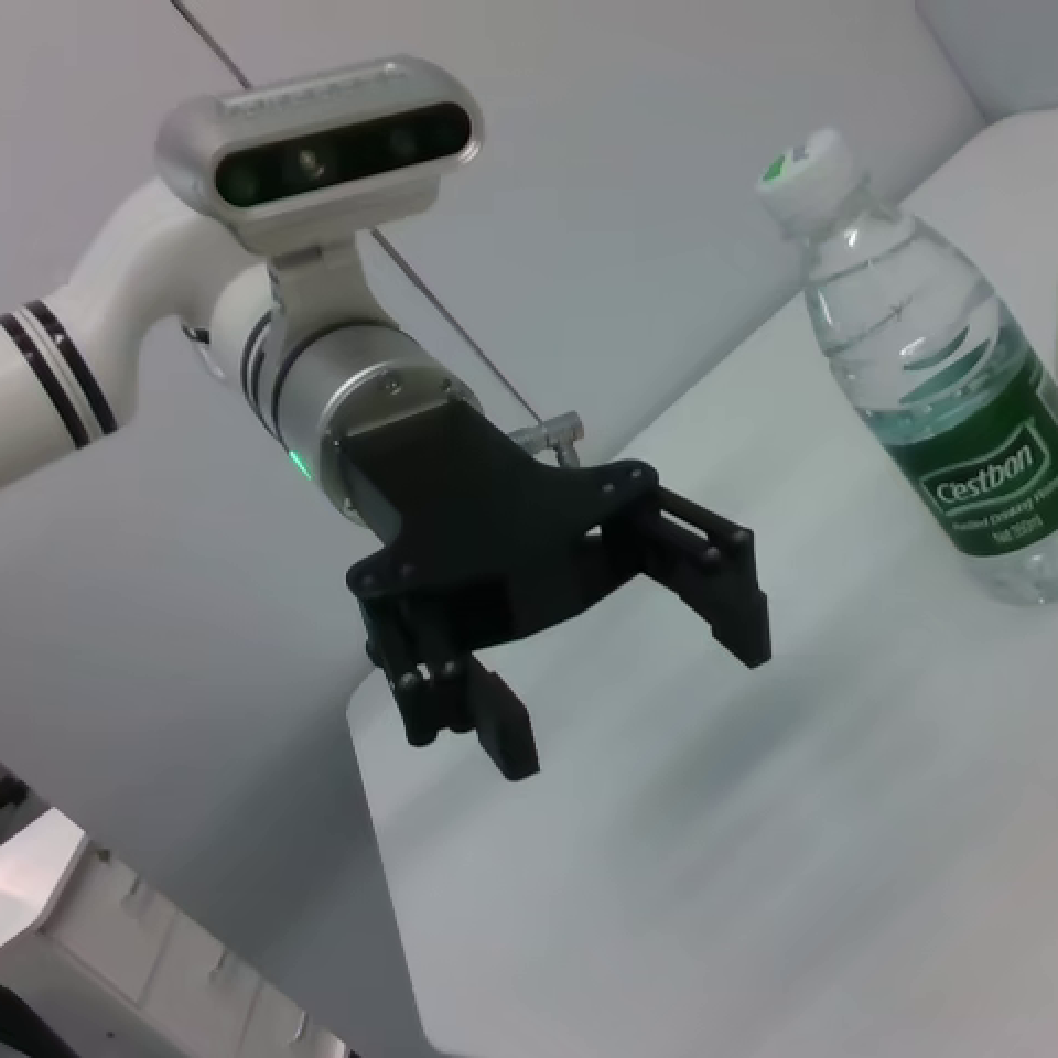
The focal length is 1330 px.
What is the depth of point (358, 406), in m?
0.421
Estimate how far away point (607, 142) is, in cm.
86.3
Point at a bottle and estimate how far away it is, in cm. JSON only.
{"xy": [933, 362], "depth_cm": 42.9}
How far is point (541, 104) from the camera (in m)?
0.845
